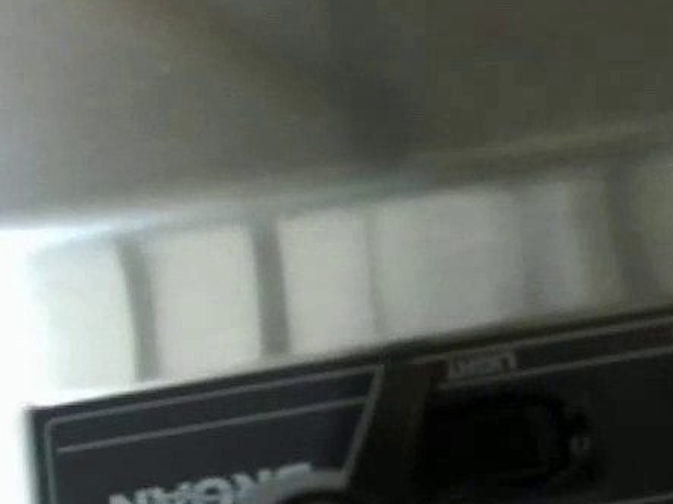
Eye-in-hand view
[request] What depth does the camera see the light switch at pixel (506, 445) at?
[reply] Approximately 6.4 inches.
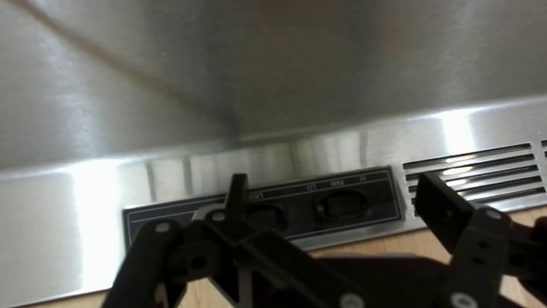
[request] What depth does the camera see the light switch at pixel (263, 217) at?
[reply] Approximately 6.6 inches.
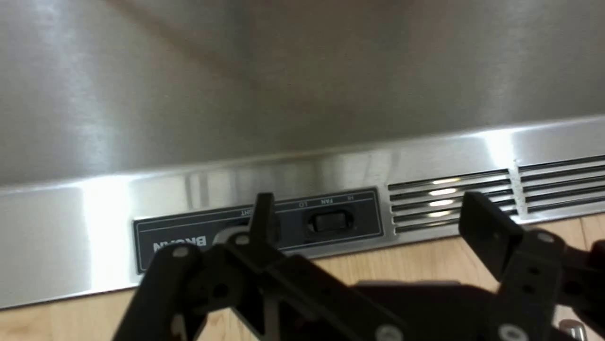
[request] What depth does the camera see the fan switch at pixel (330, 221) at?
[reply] Approximately 8.0 inches.
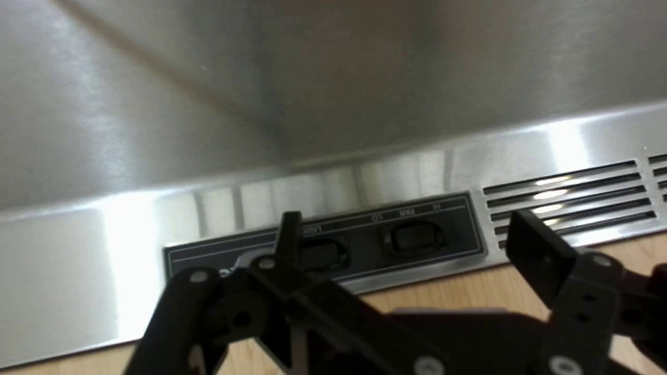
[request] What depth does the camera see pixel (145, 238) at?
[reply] Approximately 6.9 inches.
